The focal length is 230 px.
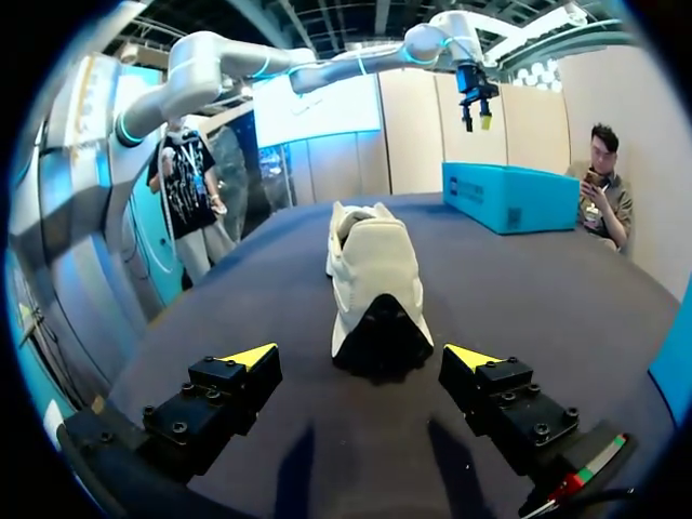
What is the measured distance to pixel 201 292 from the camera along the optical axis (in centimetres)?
33.9

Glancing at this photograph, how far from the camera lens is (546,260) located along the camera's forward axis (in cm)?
30.6

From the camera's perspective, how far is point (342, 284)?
17.1cm

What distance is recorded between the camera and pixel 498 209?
1.346 feet

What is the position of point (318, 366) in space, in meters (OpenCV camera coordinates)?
(-0.039, 0.092, 0.192)

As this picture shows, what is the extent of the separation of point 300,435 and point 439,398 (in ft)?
0.358

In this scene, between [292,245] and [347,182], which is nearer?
[292,245]

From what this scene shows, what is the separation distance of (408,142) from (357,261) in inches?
81.82

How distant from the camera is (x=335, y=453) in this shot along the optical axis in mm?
116

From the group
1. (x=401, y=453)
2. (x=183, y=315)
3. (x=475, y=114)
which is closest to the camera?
(x=401, y=453)

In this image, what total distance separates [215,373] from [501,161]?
9.073 ft

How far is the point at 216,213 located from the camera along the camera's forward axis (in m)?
1.264

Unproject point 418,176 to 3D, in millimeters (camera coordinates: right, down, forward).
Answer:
(548, -849, 2006)

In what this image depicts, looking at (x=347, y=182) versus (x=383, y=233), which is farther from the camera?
(x=347, y=182)

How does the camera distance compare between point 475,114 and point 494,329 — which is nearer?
point 494,329

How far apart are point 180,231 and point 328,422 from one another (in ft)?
4.507

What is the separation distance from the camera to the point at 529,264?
0.302 metres

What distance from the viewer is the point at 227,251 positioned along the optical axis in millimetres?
1365

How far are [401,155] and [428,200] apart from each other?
134.6 centimetres

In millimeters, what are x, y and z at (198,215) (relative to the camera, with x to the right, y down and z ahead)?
(-985, -304, 1098)

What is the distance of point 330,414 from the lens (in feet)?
0.479

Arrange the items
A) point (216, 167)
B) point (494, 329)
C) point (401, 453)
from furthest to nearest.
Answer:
point (216, 167)
point (494, 329)
point (401, 453)

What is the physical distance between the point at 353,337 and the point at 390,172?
1985 millimetres
